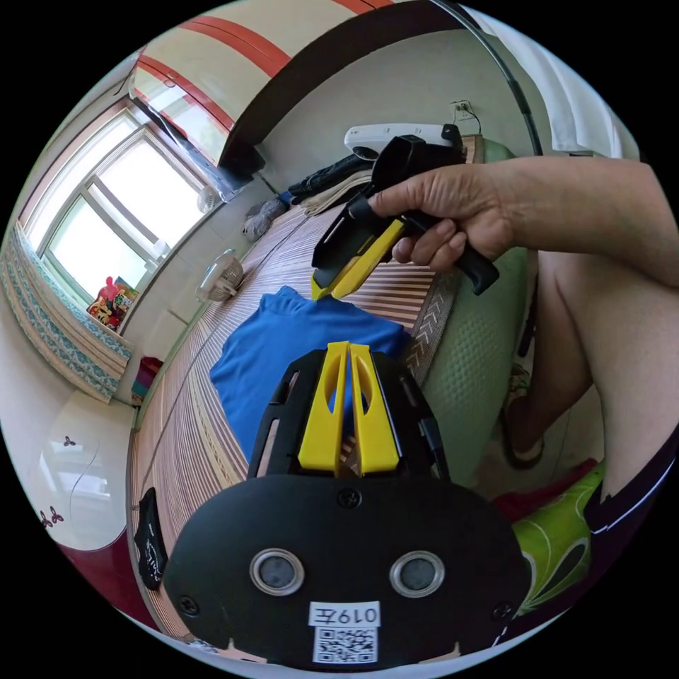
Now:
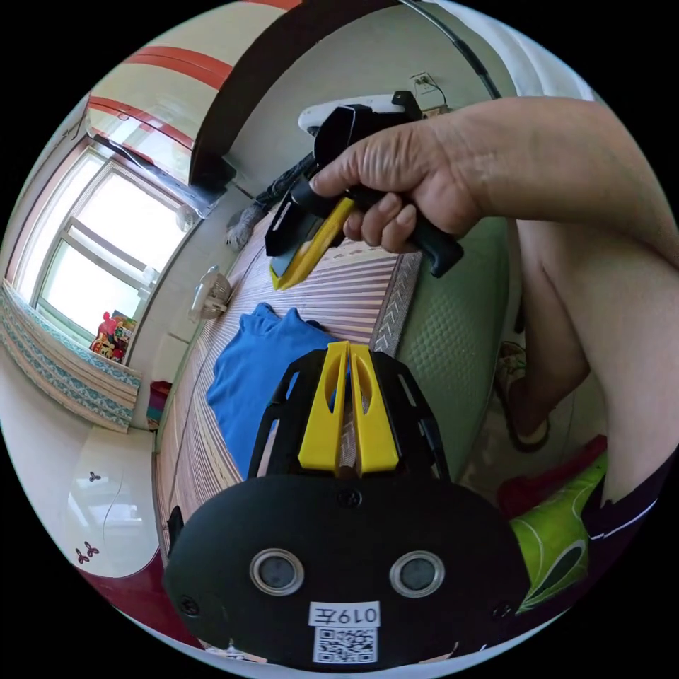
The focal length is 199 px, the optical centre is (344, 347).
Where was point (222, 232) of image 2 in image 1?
[240, 220]
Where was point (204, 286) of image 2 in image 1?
[218, 267]
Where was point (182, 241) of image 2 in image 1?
[199, 221]
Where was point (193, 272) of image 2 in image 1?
[201, 256]
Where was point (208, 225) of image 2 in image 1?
[228, 210]
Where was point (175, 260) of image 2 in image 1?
[189, 239]
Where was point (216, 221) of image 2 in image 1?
[237, 208]
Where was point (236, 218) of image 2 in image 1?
[256, 208]
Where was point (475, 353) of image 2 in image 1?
[503, 352]
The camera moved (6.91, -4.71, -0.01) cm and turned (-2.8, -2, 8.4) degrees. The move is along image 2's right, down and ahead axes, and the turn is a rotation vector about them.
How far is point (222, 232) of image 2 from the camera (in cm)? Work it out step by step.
In image 1: (240, 220)
Lens distortion: too large to triangulate
Depth by eye ≈ 197.0 cm
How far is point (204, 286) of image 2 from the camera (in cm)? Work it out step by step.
In image 1: (218, 267)
Lens distortion: too large to triangulate
Depth by eye ≈ 104.9 cm
